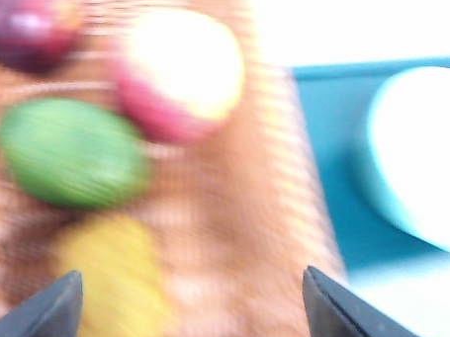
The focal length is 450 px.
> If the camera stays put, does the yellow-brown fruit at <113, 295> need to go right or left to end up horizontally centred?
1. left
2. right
2
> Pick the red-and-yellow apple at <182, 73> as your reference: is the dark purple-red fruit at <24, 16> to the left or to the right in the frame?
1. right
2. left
2
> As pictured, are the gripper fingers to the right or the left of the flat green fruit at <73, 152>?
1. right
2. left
1
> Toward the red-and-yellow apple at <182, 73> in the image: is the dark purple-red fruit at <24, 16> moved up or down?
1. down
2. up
1
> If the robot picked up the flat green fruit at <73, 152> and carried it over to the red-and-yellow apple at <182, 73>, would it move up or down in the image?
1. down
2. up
2
